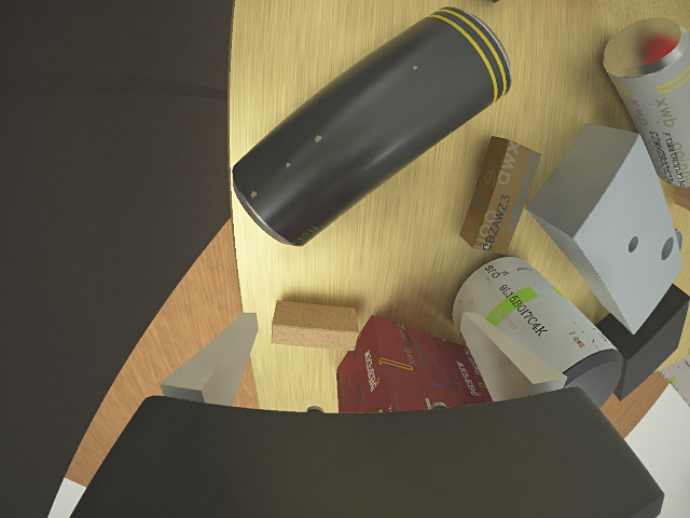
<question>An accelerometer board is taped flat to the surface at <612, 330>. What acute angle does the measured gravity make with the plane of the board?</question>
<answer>0 degrees</answer>
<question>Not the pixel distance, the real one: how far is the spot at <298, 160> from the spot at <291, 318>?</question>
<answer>10.6 cm</answer>
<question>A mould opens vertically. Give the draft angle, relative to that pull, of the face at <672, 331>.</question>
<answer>90 degrees</answer>
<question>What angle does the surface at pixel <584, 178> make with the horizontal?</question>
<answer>90 degrees</answer>
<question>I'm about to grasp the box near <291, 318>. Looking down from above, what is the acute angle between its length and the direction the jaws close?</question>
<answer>8 degrees</answer>
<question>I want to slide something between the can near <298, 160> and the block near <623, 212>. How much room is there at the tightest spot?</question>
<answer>7.7 cm</answer>
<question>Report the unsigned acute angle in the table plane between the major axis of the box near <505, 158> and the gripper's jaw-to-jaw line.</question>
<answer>78 degrees</answer>
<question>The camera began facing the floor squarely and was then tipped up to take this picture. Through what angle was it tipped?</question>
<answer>26 degrees</answer>
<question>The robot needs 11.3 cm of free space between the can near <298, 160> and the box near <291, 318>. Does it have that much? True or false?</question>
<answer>false</answer>
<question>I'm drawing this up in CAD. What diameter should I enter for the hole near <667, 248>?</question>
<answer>2.0 cm</answer>
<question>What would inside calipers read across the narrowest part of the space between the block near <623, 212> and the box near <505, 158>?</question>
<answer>1.8 cm</answer>
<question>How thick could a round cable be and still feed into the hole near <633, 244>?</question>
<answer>1.2 cm</answer>
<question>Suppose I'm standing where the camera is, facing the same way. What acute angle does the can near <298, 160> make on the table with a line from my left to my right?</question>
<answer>39 degrees</answer>
